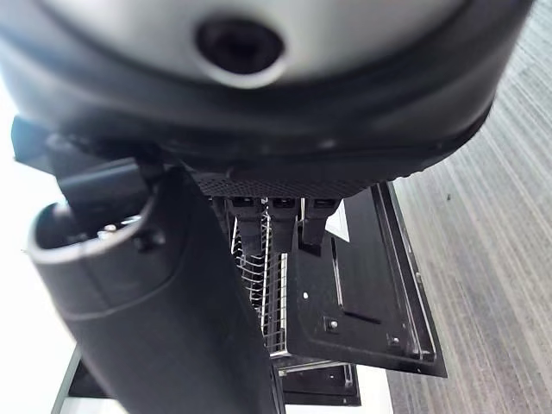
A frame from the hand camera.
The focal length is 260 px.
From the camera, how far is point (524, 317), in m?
0.534m, roughly.

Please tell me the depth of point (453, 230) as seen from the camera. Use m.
0.719m from the camera.

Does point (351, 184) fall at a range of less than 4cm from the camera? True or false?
false

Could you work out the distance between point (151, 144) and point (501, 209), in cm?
roughly 81.6cm

